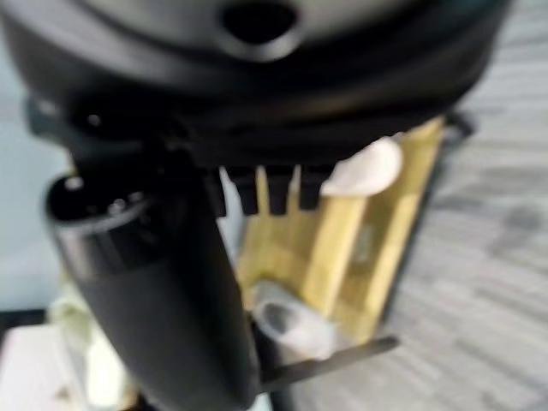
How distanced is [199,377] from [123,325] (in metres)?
0.029

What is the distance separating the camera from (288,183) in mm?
127

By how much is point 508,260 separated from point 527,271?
0.124 feet

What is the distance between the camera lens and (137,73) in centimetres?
4.6

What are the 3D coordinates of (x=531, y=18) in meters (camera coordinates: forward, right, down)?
(0.546, 0.569, -0.429)

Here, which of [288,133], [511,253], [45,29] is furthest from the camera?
[511,253]

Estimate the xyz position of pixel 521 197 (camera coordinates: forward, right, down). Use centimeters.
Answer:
(55.8, 54.2, -3.5)

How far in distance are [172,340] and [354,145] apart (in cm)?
6.9

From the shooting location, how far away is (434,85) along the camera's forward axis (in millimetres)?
54

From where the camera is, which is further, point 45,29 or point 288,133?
point 288,133

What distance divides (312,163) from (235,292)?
0.046 metres

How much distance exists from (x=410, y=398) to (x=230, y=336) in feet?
2.769

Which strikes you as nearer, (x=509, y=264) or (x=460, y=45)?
(x=460, y=45)

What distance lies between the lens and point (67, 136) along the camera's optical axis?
0.178 feet

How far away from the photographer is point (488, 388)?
0.566 m

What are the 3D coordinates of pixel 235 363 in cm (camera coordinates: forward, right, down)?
(8.4, -1.2, 4.9)

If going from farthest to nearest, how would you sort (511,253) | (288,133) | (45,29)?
(511,253), (288,133), (45,29)

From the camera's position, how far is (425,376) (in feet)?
2.172

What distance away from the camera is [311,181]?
0.130 metres

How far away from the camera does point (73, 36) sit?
41 mm

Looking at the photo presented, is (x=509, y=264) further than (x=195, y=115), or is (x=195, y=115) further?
(x=509, y=264)

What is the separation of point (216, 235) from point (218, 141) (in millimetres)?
25

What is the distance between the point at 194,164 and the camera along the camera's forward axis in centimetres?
6.7
